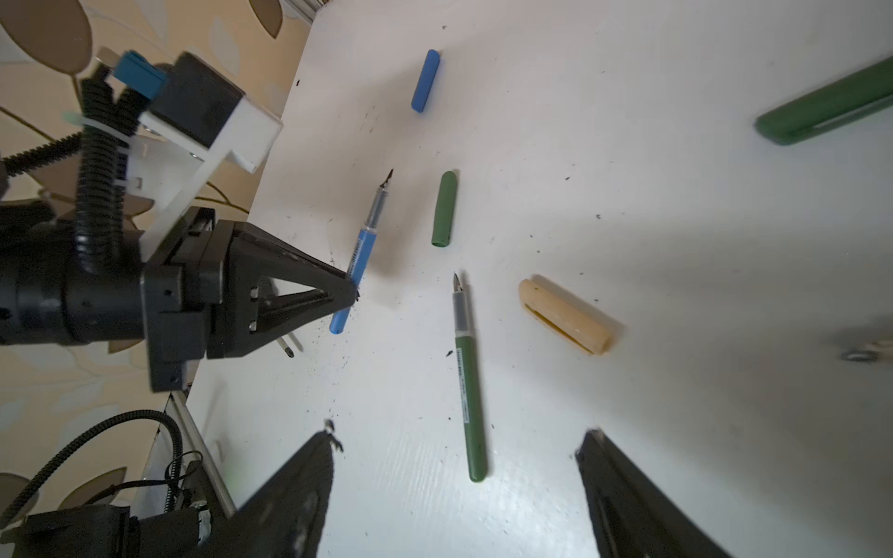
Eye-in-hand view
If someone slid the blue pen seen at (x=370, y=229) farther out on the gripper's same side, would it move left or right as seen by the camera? left
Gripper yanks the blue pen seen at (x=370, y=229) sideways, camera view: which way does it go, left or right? right
